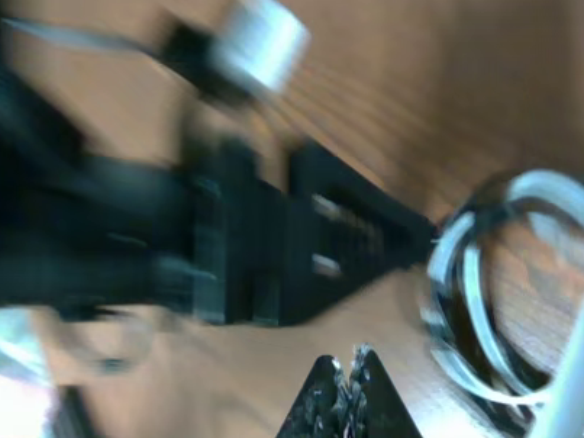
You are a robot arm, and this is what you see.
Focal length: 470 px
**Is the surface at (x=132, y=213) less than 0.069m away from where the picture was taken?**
No

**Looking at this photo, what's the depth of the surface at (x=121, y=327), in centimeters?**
About 54.0cm

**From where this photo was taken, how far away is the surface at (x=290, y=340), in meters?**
About 0.345m

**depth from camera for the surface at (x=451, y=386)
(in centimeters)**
About 25.0cm

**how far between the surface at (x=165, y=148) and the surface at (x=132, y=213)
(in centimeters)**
About 38.9cm

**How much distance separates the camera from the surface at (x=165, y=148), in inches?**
About 21.1in

